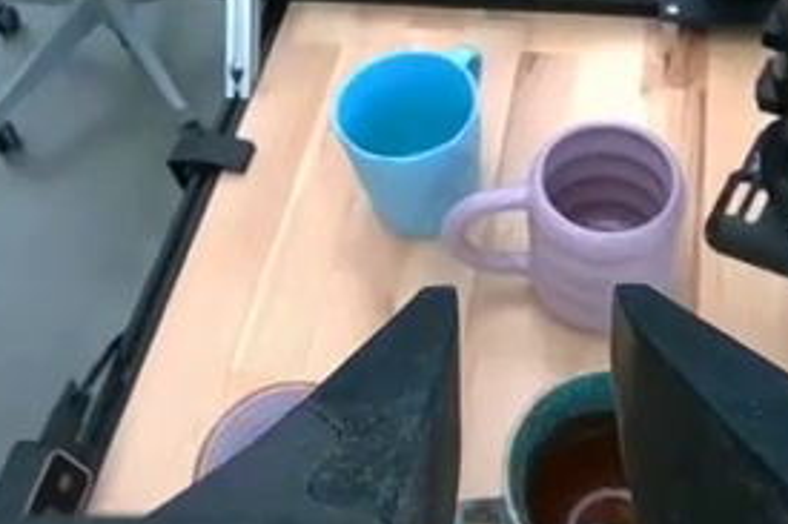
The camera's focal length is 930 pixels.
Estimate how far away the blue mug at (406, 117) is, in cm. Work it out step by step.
Actual size ~ 11.6 cm
Edges: (406, 52), (406, 236)
Size in the image = 236 - 52 = 184 px
Distance from the camera = focal length * actual size / size in the image = 930 * 11.6 / 184 = 58.6 cm
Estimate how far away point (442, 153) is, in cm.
54.0
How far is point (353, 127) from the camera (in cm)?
57.9
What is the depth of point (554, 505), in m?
0.47
